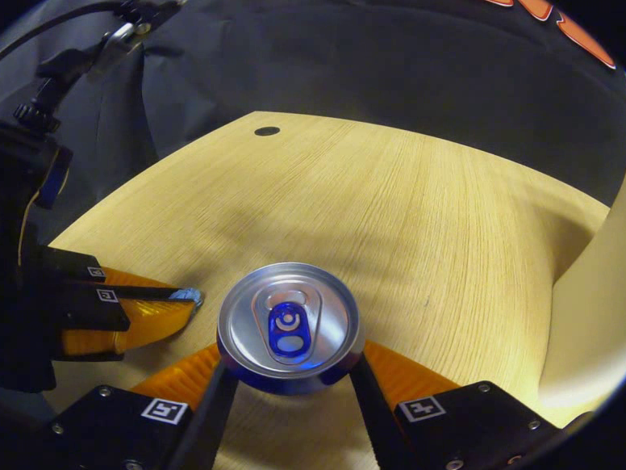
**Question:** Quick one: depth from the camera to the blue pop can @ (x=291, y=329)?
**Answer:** 10.5 centimetres

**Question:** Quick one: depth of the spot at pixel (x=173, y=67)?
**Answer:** 35.9 centimetres

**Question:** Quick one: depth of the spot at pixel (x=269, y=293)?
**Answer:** 11.5 centimetres

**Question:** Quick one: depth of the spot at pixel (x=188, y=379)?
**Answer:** 9.0 centimetres

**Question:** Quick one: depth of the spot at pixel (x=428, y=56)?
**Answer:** 32.1 centimetres

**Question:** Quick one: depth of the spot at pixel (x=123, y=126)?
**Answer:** 41.3 centimetres

